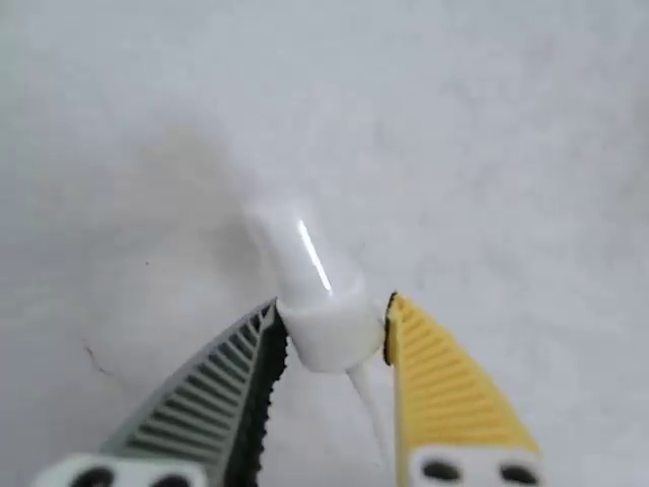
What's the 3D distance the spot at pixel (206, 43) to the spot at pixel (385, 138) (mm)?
approximately 56 mm
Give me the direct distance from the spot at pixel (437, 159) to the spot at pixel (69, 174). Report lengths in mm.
approximately 108 mm
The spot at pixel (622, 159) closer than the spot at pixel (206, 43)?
nope
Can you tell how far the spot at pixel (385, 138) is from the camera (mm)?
approximately 135 mm
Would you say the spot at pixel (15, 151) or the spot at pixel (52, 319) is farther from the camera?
the spot at pixel (52, 319)
